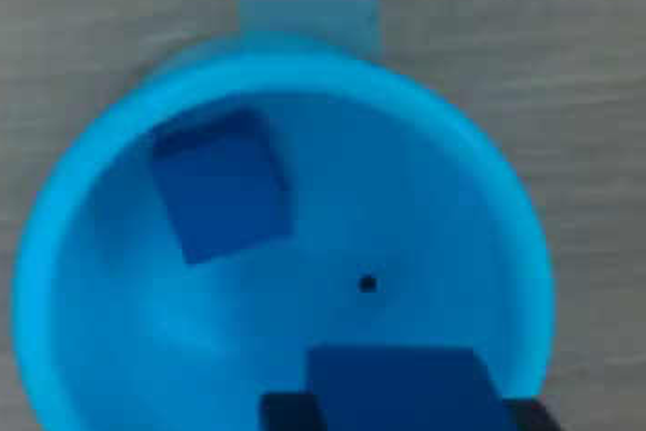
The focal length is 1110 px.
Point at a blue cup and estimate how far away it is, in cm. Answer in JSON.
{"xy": [151, 355], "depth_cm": 26.8}
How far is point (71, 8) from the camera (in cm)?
26.9
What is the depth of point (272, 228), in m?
0.248
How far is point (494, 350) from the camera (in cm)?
21.5
